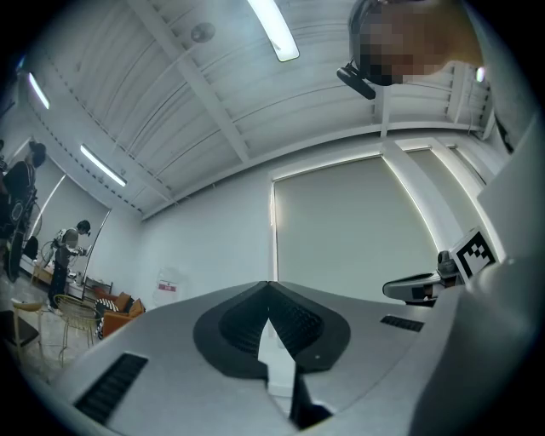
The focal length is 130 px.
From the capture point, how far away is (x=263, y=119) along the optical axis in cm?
136.5

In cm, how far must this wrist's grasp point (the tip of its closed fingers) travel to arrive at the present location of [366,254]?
117.0

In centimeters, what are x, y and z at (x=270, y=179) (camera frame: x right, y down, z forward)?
(-2.0, -53.7, 170.9)

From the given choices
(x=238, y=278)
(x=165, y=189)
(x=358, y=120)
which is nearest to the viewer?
(x=238, y=278)

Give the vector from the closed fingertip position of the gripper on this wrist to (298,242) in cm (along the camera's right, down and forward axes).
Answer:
(25.3, 18.1, 111.7)

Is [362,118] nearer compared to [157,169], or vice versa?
[362,118]

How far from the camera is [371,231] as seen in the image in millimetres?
996

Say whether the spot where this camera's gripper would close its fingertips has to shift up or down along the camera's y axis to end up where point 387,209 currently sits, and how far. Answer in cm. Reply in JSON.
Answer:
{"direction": "up", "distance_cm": 13.8}

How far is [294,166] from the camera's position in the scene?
161.1 cm

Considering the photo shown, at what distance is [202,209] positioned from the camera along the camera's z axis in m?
1.877

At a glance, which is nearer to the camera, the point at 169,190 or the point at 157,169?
the point at 157,169

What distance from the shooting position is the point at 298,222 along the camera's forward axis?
133.4cm

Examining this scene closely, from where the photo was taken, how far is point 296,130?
1.489 meters

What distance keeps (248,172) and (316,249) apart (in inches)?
57.81

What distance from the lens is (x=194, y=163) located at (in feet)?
5.984

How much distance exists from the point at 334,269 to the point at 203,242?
1462 mm

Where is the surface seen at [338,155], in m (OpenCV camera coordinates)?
(0.854, -0.809, 1.438)

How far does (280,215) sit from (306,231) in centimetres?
36.8

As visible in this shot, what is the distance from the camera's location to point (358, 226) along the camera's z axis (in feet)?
3.510

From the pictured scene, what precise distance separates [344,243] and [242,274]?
95.2 cm

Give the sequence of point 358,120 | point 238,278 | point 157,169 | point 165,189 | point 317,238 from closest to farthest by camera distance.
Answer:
point 238,278 < point 317,238 < point 358,120 < point 157,169 < point 165,189

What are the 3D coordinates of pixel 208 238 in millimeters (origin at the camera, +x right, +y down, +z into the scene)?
(-780, 252, 1469)

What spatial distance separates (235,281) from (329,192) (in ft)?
4.387

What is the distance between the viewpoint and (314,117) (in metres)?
1.320

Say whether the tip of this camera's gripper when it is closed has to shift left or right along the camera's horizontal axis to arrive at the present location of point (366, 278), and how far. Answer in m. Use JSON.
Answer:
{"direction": "right", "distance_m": 0.753}

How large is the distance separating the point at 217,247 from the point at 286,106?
1827 mm

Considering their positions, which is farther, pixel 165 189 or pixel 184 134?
pixel 165 189
